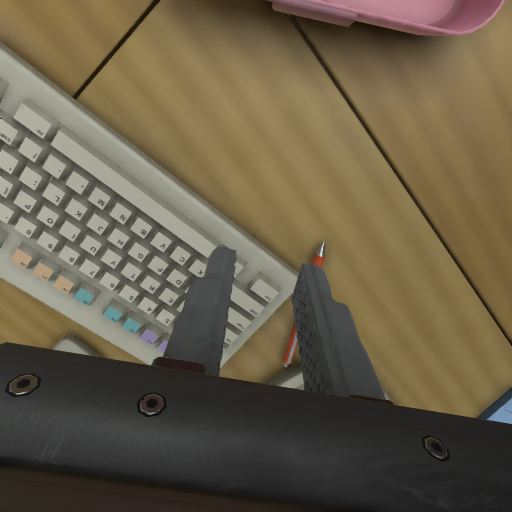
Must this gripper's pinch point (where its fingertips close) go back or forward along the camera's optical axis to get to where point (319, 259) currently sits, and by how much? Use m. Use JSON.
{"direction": "forward", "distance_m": 0.141}

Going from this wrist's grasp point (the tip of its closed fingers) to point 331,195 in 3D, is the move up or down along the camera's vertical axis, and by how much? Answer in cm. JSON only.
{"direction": "up", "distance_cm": 5.9}

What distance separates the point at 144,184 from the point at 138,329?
5.20 inches

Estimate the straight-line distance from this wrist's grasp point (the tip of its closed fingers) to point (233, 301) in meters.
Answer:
0.148

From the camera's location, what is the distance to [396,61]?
239 millimetres

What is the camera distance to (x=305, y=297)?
12.8 centimetres

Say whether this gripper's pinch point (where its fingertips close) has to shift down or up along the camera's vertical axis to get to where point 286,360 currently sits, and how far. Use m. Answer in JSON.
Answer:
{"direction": "down", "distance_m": 0.099}

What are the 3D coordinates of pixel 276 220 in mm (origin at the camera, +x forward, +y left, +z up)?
(289, -18, 31)

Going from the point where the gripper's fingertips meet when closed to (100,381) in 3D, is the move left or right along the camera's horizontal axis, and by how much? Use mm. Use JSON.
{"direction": "left", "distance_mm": 31}

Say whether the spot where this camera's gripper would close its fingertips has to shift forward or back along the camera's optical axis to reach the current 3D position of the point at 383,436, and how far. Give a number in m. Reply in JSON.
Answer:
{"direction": "back", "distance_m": 0.093}

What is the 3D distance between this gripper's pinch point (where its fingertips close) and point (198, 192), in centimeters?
15.2

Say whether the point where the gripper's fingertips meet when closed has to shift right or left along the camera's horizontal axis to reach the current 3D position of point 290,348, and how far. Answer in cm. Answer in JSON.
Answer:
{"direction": "right", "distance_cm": 3.1}

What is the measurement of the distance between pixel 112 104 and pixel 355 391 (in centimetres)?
26.3

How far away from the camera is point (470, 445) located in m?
0.061

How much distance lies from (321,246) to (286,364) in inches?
5.30

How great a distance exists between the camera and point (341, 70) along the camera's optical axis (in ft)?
0.793

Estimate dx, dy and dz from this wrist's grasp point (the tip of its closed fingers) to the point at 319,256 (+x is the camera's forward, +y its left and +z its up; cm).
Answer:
(14.0, -5.2, 0.8)

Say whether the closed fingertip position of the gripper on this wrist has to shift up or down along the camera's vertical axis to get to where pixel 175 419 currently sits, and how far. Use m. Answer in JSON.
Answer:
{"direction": "down", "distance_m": 0.018}

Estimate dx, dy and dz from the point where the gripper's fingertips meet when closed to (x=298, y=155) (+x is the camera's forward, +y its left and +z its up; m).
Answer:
(0.114, -0.030, 0.089)

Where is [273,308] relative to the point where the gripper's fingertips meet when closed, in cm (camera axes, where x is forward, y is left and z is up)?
(15.5, -1.2, -4.0)
